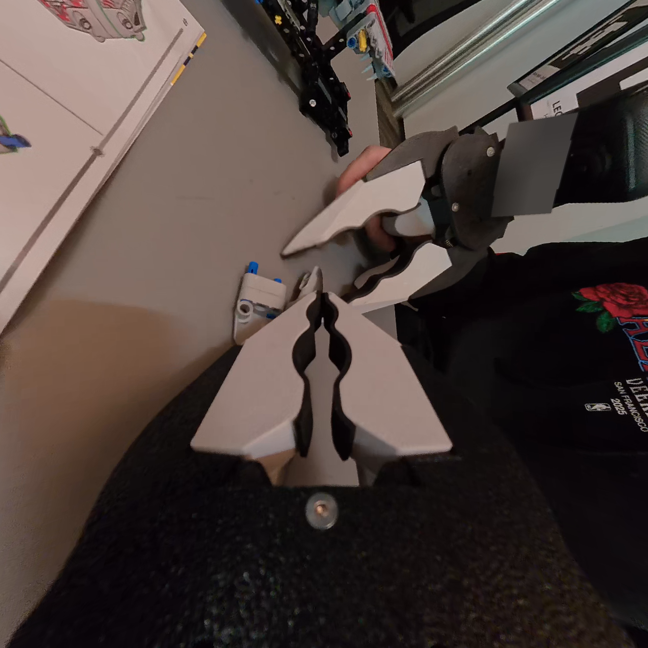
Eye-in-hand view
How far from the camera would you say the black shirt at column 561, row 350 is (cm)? 27.1 cm
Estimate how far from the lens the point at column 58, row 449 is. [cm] 8.1 cm
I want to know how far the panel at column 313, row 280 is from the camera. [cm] 17.2 cm
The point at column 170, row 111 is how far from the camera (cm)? 13.2 cm
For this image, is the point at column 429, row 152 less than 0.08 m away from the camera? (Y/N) N
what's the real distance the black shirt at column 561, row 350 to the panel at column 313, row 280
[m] 0.268 m
